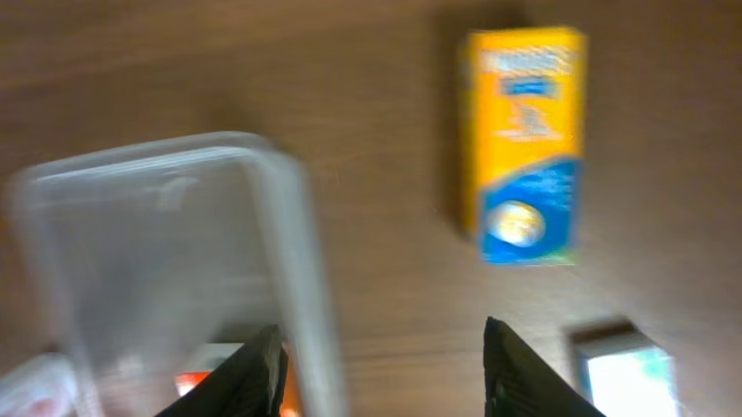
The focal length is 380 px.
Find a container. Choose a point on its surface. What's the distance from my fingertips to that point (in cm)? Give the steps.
Where the fingertips would meet: at (366, 345), depth ≈ 9.5 cm
Container: at (166, 225), depth ≈ 29.2 cm
Forward = object depth − fingertip depth = 29.2 − 9.5 = 19.7 cm
Right of the fingertips ≈ -15.7 cm
Down from the fingertips ≈ -2.1 cm
Distance = √(forward² + right² + down²) = √(19.7² + (-15.7)² + (-2.1)²) = 25.3 cm
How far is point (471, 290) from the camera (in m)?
0.29
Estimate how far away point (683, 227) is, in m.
0.28
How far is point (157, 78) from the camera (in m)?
0.27
